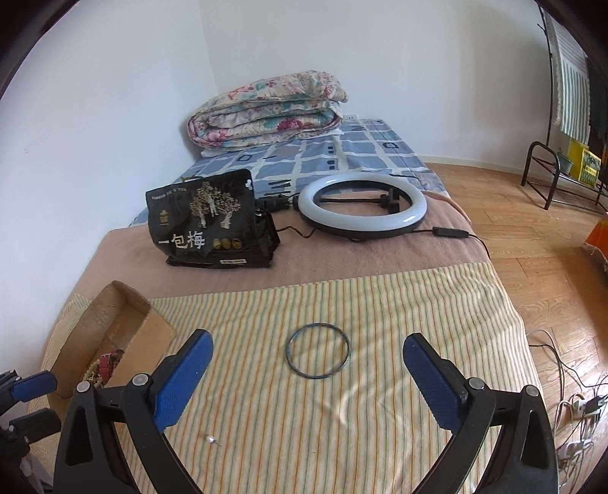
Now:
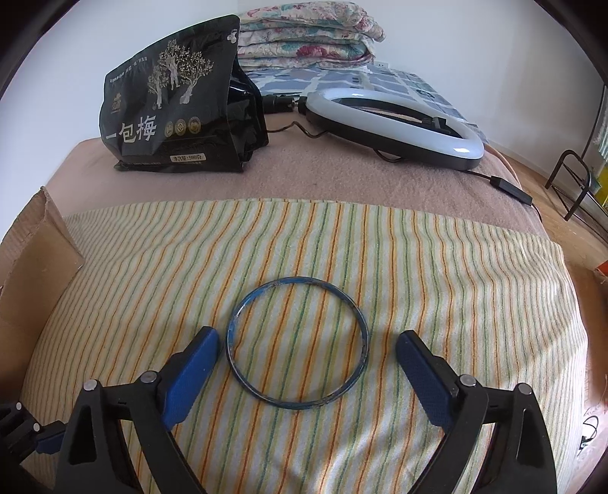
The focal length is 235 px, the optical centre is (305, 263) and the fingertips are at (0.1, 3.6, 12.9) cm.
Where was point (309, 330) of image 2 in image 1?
[323, 346]
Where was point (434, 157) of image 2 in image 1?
[384, 233]
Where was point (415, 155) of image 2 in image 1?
[372, 236]
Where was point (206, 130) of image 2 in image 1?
[244, 246]
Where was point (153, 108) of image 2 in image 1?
[199, 226]
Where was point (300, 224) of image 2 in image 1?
[311, 296]
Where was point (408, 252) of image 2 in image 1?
[367, 301]
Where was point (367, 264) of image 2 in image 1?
[346, 311]
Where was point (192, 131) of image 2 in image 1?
[235, 247]
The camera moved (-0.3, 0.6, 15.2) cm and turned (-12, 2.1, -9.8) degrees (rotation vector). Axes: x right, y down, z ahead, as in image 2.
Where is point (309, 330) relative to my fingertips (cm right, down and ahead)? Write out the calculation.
Same point in image 1: (323, 346)
Lens distortion: too large to triangulate
Estimated depth: about 11.2 cm
Right of the camera = (x - centre x) * depth / focal length = (309 - 305) * 11.2 / 235 = 0.2 cm
Down from the camera = (y - centre y) * depth / focal length = (330 - 263) * 11.2 / 235 = 3.2 cm
From the fingertips = (right, down, depth) - fingertips = (0.2, 3.2, 11.2) - (0.1, 3.6, 12.9) = (0.1, -0.4, -1.7) cm
Between the fingers? yes
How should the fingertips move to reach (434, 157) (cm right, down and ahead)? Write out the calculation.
Same point in image 1: (384, 233)
Lens distortion: too large to triangulate
Estimated depth: about 18.8 cm
Right of the camera: about 12.6 cm
Down from the camera: about -10.5 cm
From the fingertips = (right, down, depth) - fingertips = (12.6, -10.5, 18.8) - (0.1, 3.6, 12.9) = (12.5, -14.1, 5.9) cm
Between the fingers? no
